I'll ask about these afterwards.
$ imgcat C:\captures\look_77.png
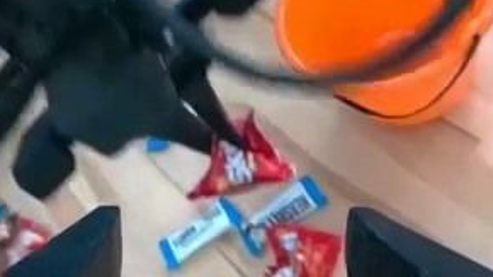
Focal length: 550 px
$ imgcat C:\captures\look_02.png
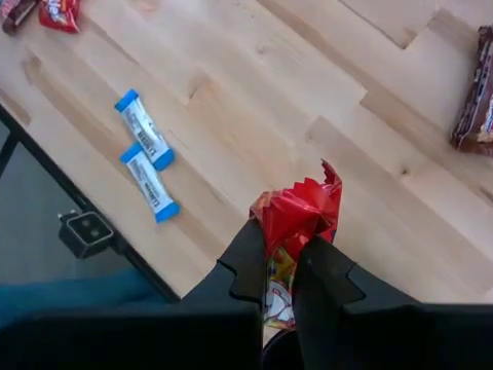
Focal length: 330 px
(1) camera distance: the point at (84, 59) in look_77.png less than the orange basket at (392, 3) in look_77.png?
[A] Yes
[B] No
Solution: A
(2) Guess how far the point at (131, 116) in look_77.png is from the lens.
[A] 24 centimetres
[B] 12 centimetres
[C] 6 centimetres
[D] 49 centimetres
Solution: A
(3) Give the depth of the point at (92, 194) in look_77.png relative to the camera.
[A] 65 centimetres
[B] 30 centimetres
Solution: A
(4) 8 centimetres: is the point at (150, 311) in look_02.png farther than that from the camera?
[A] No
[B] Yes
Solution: A
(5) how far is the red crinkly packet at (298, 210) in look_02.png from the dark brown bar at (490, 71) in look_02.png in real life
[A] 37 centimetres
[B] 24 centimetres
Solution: B
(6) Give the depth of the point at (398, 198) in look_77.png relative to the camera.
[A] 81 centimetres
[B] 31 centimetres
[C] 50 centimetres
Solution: C
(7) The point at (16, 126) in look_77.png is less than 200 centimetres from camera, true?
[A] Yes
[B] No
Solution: A
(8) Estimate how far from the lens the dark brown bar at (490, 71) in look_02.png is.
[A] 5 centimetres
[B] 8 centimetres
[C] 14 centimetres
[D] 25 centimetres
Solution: D
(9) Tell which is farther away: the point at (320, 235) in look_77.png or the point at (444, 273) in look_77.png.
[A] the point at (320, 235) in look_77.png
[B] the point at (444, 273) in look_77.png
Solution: A
